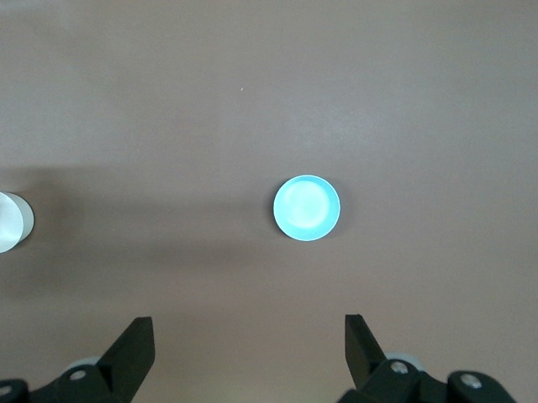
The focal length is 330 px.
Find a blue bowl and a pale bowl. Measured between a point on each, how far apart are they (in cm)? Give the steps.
Blue bowl: at (306, 208), depth ~ 62.2 cm
Pale bowl: at (10, 222), depth ~ 59.3 cm
Offset across the image ~ 54.8 cm
Depth offset = 62.2 - 59.3 = 2.9 cm
Total distance = sqrt(offset across the image**2 + depth offset**2) = sqrt(54.8**2 + 2.9**2) = 54.9 cm
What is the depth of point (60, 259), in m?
0.657
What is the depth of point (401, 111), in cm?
60.1
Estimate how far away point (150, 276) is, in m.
0.657
